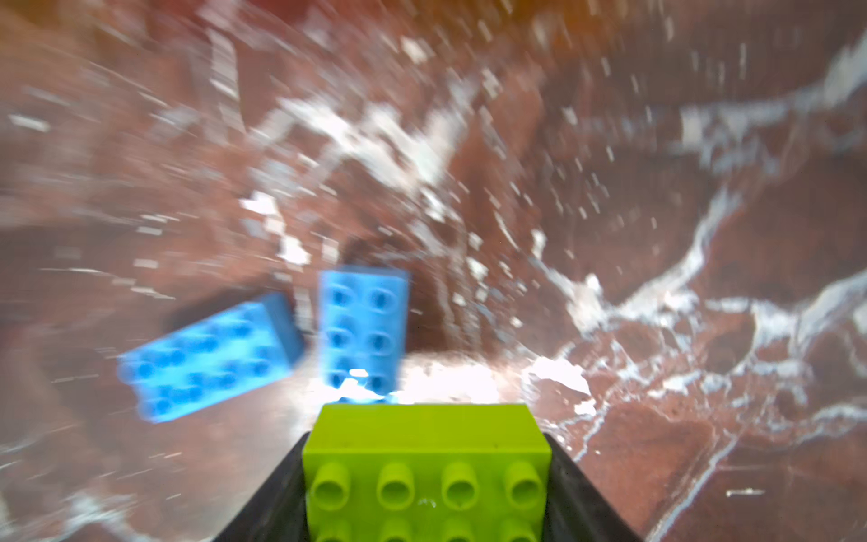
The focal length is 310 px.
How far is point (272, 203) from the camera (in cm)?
13.6
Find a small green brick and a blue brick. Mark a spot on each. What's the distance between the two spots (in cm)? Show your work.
Small green brick: pixel (417, 473), depth ≈ 7.6 cm
Blue brick: pixel (236, 351), depth ≈ 12.6 cm
Offset in the image plane ≈ 7.7 cm
Depth offset = 12.6 − 7.6 = 5.0 cm
Straight-line distance = √(offset in the image plane² + depth offset²) = √(7.7² + 5.0²) = 9.2 cm
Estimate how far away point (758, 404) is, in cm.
13.9
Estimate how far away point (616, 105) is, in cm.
12.3
